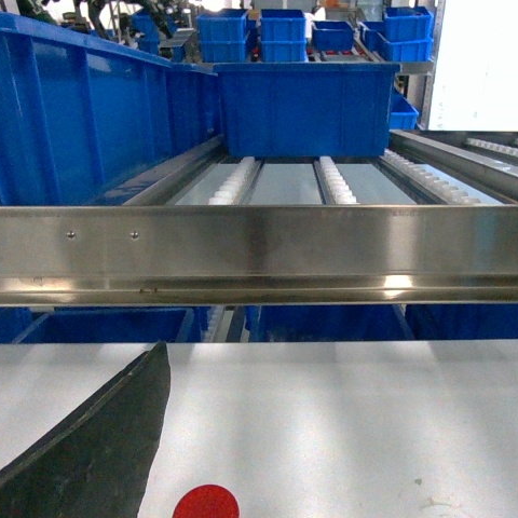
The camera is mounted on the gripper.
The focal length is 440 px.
> Give me the side offset to the plain bright red round cap located at (210, 501), measured from the fingertips.
1) 78 millimeters right
2) 78 millimeters left
2) 78 millimeters left
> Work out how far the plain bright red round cap located at (210, 501) is from the camera's viewpoint.
1) 484 millimeters
2) 217 millimeters
3) 324 millimeters
3) 324 millimeters
> how far is the plain bright red round cap located at (210, 501) off the gripper line vertically in the hand cam
1) 244 millimeters down
2) 244 millimeters up
1) 244 millimeters down
